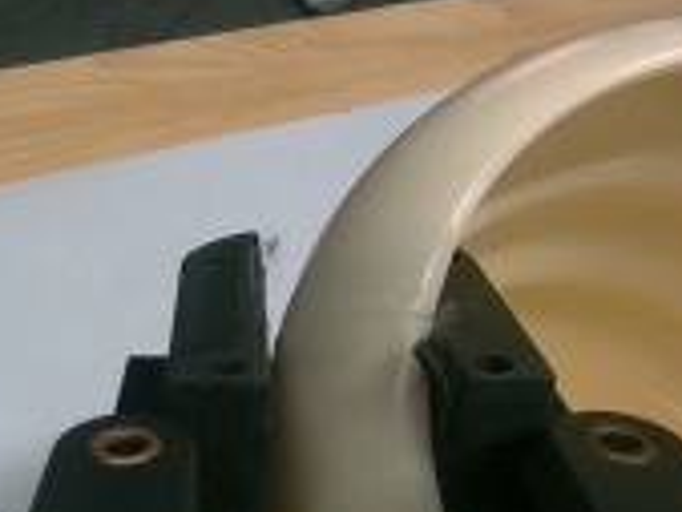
The point at (292, 477) lies at roughly 7.8cm from the camera.
Measured from the camera, the point at (546, 441) is 7.3cm away.
From the lens, the point at (78, 320) is about 28.6cm away.
Along the camera's viewing axis, the point at (62, 199) is 32.4cm out.
The point at (175, 243) has a depth from the camera of 32.0cm.
